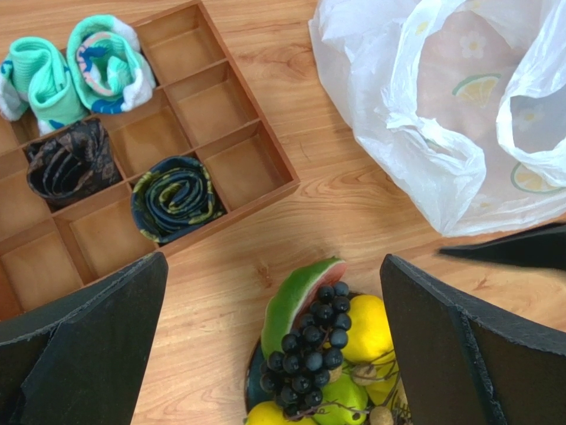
| the spot at pixel (3, 251) camera range (millimetres) | 413 |
| closer to camera (the spot at pixel (358, 334) vs the spot at pixel (542, 333)) | spot at pixel (542, 333) |
| nearer to lens (the spot at pixel (357, 98) / the spot at pixel (151, 60)) | spot at pixel (357, 98) |
| camera range to the spot at pixel (168, 132) (millimetres) | 473 |
| the spot at pixel (318, 178) camera range (millimetres) | 493 |
